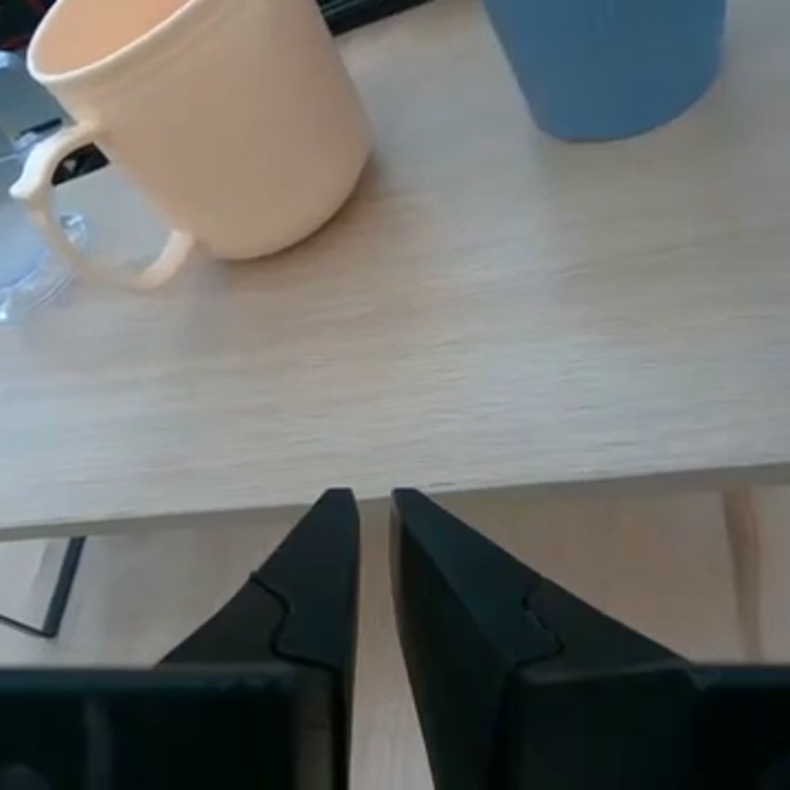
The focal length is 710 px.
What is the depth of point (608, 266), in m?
0.189
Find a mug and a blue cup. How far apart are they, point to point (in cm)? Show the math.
Mug: pixel (202, 86), depth ≈ 19.4 cm
Blue cup: pixel (613, 58), depth ≈ 18.7 cm
Gap in the image plane ≈ 11.0 cm
Depth gap = 19.4 - 18.7 = 0.7 cm
Distance = √(gap in the image plane² + depth gap²) = √(11.0² + 0.7²) = 11.0 cm
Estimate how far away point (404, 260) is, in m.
0.226
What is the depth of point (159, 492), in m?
0.222
